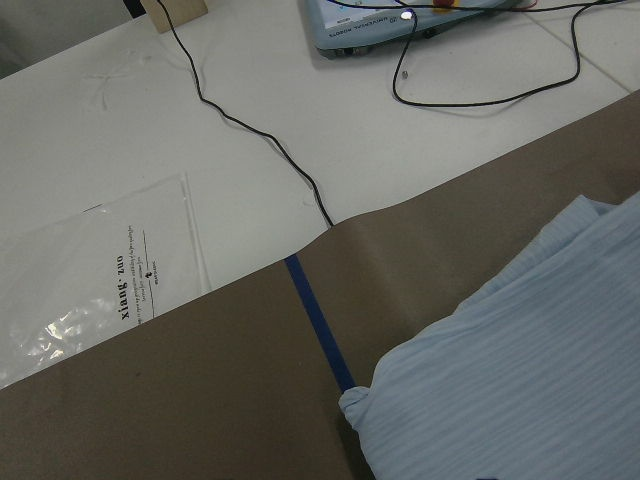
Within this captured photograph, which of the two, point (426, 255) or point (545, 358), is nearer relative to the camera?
point (545, 358)

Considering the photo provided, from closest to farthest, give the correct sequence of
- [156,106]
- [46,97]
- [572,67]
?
1. [572,67]
2. [156,106]
3. [46,97]

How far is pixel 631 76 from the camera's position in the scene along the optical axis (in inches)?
20.43

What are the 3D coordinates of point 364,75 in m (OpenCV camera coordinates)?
(0.058, -0.221, 0.613)

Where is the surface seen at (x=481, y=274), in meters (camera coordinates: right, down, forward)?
(0.110, 0.022, 0.318)

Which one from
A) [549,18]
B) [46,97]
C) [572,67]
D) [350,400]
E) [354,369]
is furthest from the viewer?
[46,97]

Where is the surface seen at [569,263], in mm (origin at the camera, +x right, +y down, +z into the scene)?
(162, 13, 302)

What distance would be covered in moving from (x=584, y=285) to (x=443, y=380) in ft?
0.374

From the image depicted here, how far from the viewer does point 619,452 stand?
245 mm

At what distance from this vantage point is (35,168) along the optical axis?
0.657 m

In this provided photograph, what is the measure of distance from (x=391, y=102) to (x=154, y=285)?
35.3cm

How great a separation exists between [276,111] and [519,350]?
0.447 meters

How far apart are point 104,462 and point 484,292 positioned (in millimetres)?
273

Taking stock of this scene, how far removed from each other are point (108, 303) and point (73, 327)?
0.042 m

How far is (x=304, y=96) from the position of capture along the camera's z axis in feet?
2.024

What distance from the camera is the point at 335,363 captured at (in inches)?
12.01

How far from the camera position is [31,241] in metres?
0.577

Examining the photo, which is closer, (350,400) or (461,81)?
(350,400)

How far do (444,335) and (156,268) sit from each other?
0.343 meters

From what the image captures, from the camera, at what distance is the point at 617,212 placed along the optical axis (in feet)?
0.993

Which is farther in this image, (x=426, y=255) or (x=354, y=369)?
(x=426, y=255)

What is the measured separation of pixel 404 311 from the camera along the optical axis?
12.39 inches

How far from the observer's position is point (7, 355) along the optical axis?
19.27 inches
